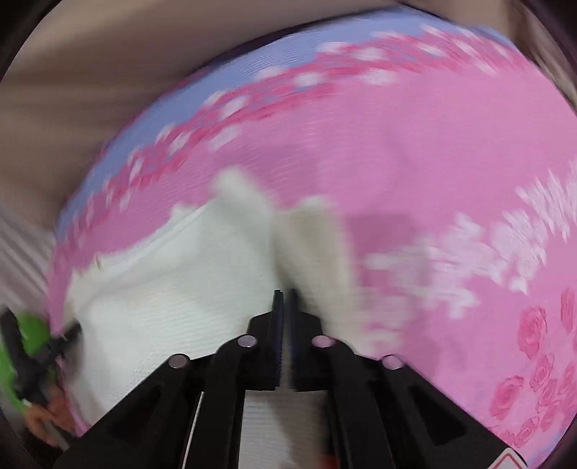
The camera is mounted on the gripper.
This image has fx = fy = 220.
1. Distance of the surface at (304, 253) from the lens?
5.1 inches
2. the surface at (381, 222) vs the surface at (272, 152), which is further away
The surface at (272, 152)
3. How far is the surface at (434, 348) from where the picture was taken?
4.0 inches
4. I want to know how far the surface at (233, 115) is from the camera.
9.0 inches
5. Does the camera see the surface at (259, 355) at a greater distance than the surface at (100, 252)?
No
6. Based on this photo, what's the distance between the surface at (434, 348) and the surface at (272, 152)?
7.6 inches
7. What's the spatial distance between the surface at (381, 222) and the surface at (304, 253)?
2.1 inches
